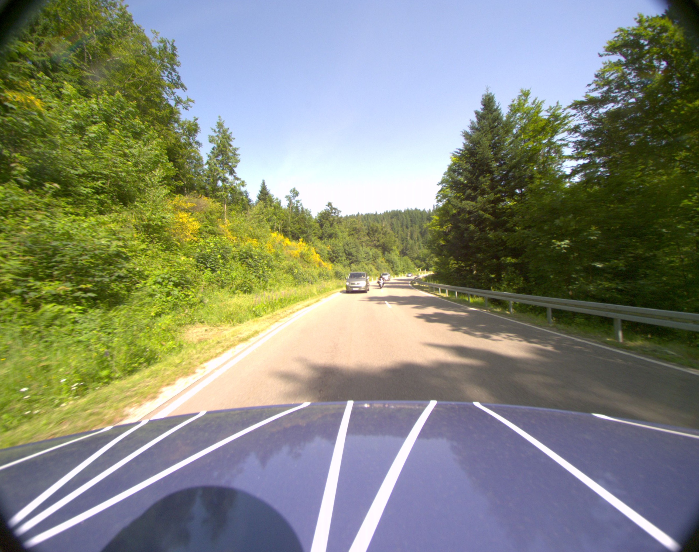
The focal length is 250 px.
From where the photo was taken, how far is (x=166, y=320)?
8171mm

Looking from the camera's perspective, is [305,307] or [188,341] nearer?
[188,341]

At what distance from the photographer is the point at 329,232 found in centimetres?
7515

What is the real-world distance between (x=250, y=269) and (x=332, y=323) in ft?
35.4

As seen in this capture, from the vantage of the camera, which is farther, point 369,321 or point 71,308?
point 369,321

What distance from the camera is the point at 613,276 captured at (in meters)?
8.95

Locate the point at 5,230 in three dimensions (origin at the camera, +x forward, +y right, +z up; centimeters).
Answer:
(652, -917, 129)

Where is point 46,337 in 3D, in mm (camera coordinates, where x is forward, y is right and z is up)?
(4649, -5761, -1102)

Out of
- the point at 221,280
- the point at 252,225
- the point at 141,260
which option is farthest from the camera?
the point at 252,225

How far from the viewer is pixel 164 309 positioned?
27.7 ft

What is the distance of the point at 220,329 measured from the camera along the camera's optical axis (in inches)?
370

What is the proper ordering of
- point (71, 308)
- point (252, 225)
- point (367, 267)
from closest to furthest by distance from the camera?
point (71, 308) → point (252, 225) → point (367, 267)

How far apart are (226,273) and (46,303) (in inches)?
336

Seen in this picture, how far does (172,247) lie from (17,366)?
33.4 feet

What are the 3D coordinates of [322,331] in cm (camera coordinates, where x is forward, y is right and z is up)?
(760, -87, -162)

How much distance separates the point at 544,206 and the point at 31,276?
16.0 m

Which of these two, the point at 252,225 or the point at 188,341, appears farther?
the point at 252,225

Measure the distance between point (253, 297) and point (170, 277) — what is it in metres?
4.31

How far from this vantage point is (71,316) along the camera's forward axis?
5.88 metres

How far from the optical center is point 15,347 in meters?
4.41

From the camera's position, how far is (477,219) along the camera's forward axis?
24.5 meters

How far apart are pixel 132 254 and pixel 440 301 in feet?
48.2

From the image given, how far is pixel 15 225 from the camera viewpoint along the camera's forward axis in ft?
20.7
